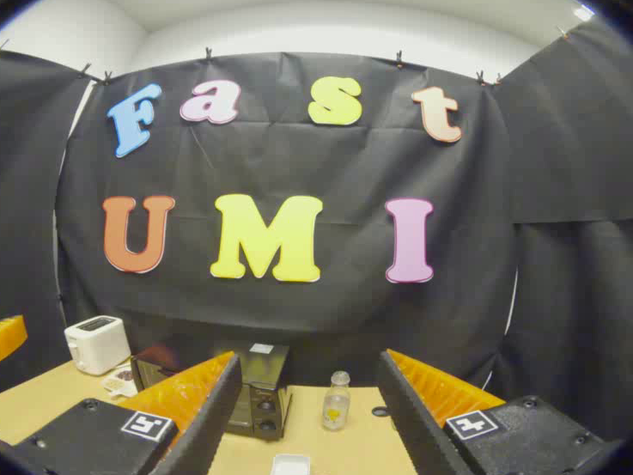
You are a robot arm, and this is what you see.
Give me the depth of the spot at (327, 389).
70.6 centimeters
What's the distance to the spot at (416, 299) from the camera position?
84.5 centimeters
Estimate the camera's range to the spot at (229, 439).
42.7 centimeters
